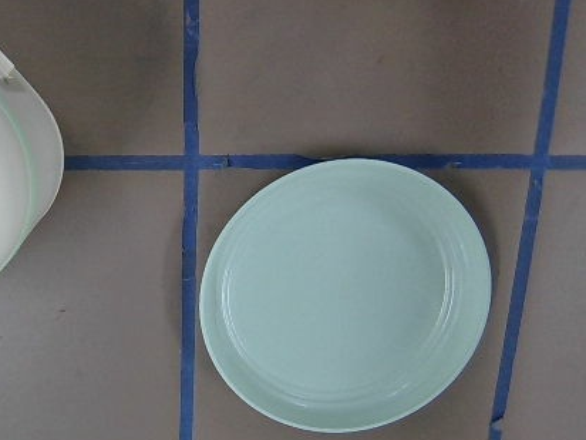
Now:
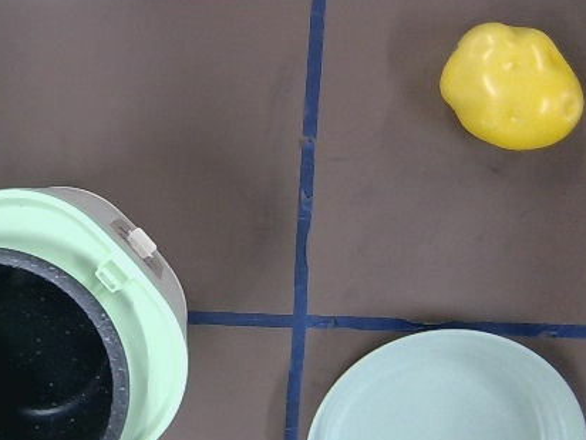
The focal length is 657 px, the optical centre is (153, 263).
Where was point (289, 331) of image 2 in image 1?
[181, 173]
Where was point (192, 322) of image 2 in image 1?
[75, 167]
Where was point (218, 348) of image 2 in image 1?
[106, 196]
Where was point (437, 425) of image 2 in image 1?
[337, 266]
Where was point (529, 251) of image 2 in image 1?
[433, 73]
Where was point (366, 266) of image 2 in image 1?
[259, 98]
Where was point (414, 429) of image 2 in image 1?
[314, 272]
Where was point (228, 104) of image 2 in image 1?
out of view
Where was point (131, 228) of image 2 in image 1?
out of view
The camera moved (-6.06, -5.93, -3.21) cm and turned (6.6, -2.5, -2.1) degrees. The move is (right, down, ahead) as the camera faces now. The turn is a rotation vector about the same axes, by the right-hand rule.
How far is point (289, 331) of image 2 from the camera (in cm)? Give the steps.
In image 1: (181, 173)
Lens distortion: small
With the camera's turn undone = (181, 173) rotated by (-6.6, 2.5, 2.1) degrees = (211, 251)
Disparity in y = 251 − 331 = -80 px
Pixels from centre = 251 − 263 = -12 px
Depth = (focal length × move down − pixels from centre × move ahead) ÷ disparity = (657 × (-5.93) − (-12) × (-3.21)) ÷ (-80) = (-3896.01 − 38.52) ÷ (-80) = -3934.53 ÷ (-80) = 49.2 cm
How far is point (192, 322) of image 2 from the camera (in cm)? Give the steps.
In image 1: (75, 167)
Lens distortion: small
With the camera's turn undone = (75, 167) rotated by (-6.6, 2.5, 2.1) degrees = (107, 241)
Disparity in x = 107 − 192 = -85 px
Pixels from centre = 107 − 153 = -46 px
Depth = (focal length × move right − pixels from centre × move ahead) ÷ disparity = (657 × (-6.06) − (-46) × (-3.21)) ÷ (-85) = (-3981.42 − 147.66) ÷ (-85) = -4129.08 ÷ (-85) = 48.6 cm
